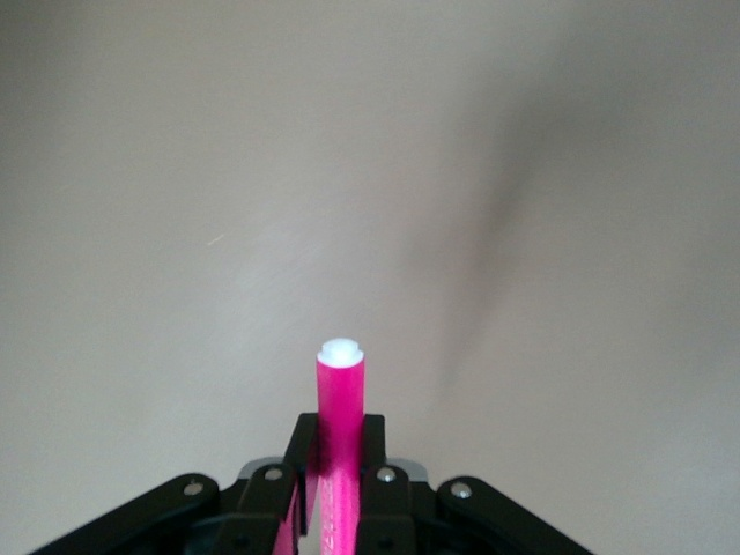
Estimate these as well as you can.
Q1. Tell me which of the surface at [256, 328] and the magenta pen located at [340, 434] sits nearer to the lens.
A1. magenta pen located at [340, 434]

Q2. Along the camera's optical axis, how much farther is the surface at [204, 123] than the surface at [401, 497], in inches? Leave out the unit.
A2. 9.7

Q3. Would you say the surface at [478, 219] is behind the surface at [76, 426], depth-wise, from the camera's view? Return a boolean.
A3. False

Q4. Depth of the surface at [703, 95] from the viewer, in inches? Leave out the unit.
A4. 12.8

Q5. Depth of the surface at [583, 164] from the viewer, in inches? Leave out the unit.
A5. 13.5

